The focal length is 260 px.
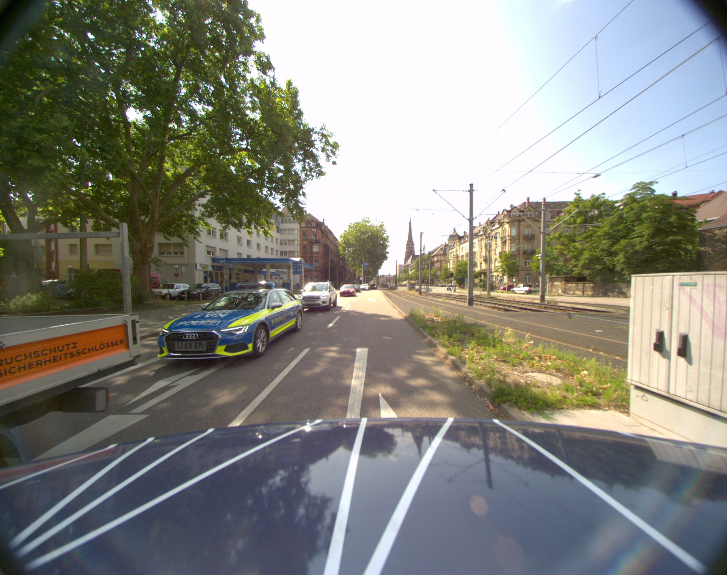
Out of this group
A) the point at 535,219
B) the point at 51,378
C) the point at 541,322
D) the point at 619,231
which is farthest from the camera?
the point at 535,219

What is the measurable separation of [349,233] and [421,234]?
4274 cm

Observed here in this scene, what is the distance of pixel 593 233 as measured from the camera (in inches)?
1421

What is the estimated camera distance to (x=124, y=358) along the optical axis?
2.34 meters

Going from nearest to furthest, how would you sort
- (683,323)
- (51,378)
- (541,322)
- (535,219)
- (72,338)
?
(51,378) → (683,323) → (72,338) → (541,322) → (535,219)

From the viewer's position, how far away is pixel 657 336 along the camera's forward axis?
2.26 meters

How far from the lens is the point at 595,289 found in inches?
1209

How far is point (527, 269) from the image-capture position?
2323 inches

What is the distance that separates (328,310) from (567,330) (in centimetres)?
1060

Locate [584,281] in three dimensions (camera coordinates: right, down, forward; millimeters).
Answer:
(27835, -1097, 32424)

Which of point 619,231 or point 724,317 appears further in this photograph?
point 619,231

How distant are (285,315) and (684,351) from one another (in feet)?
22.8

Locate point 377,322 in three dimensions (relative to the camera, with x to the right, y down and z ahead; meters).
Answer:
(0.53, 1.30, 10.43)

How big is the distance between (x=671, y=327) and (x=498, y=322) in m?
7.91

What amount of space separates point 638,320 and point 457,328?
569 centimetres

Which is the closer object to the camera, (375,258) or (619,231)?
(619,231)

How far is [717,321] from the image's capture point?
189 cm

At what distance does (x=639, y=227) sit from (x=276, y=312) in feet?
122

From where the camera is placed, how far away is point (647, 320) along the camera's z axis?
7.73 feet

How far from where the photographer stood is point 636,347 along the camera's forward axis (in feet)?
7.92

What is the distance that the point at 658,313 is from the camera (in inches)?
88.7

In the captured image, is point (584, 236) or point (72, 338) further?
point (584, 236)

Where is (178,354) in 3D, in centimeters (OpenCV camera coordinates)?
(-328, 112, 449)
